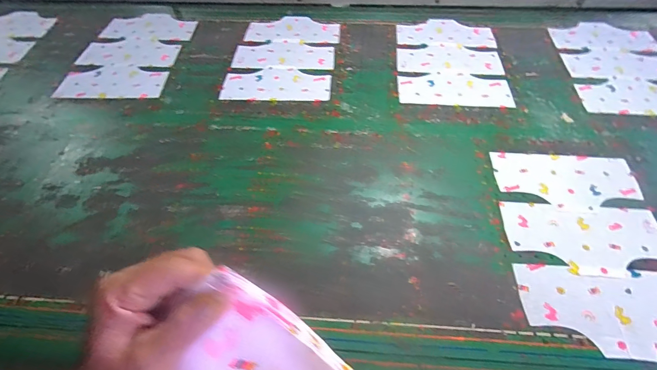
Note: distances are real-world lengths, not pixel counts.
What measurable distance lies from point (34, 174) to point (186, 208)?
1.339 feet

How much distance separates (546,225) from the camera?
0.710 m

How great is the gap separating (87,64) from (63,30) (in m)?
0.291

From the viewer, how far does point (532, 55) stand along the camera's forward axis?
3.482 ft

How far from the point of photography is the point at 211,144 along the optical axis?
2.871 feet

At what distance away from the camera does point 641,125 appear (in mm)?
876

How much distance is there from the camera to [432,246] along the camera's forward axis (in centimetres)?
68.5

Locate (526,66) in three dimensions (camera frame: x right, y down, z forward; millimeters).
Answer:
(599, -358, 1027)

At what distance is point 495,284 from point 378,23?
94.7 cm

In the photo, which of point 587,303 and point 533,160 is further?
point 533,160

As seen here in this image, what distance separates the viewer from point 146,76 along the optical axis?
1.058 m

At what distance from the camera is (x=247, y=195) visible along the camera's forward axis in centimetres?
77.2

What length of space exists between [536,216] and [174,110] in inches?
37.54

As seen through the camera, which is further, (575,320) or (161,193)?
(161,193)

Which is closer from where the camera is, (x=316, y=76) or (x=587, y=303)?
(x=587, y=303)

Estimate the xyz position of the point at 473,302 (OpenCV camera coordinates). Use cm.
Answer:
(26.5, 21.4, 62.0)

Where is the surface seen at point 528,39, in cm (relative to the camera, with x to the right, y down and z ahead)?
(65.6, -47.8, 111.7)

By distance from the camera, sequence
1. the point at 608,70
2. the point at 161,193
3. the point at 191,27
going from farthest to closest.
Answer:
the point at 191,27, the point at 608,70, the point at 161,193

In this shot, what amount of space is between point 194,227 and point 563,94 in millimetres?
1034

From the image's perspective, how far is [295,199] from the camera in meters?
0.760

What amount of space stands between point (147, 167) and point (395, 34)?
34.14 inches

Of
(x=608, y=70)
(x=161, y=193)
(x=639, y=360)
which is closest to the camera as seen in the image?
(x=639, y=360)

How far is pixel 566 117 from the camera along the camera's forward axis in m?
0.893
